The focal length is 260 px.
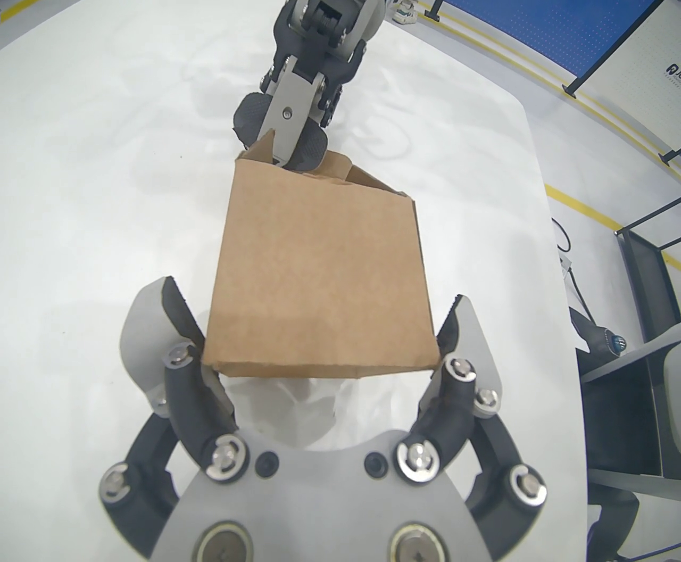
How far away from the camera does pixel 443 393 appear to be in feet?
0.25

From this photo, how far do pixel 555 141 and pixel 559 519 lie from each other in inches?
94.62

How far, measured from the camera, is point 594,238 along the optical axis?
1.32m

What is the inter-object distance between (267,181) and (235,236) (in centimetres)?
2.9

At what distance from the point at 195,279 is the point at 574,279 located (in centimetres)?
161.2

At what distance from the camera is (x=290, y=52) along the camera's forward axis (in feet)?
0.42

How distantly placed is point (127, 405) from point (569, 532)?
0.31m

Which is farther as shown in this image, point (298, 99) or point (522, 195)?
point (522, 195)

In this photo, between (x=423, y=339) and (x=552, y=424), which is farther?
(x=552, y=424)

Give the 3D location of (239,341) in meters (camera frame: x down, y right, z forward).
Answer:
(0.018, -0.027, 0.080)

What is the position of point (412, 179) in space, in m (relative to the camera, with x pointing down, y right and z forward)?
(-0.107, 0.087, 0.253)

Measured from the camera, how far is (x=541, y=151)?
154.9 centimetres

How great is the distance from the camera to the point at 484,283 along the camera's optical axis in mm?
229

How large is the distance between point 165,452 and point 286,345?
4.9 centimetres

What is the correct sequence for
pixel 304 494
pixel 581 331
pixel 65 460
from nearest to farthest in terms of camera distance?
1. pixel 304 494
2. pixel 65 460
3. pixel 581 331

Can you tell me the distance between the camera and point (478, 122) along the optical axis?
0.34 metres

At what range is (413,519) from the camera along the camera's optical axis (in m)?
0.05

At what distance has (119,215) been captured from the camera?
0.16 meters

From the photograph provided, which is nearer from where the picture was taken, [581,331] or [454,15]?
[581,331]

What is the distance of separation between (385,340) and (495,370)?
39 mm

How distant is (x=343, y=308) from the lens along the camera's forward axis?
0.09m

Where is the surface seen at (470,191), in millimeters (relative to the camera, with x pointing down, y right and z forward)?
(-104, 160, 275)

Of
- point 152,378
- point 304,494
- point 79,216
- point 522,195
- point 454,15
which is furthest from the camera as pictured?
point 454,15
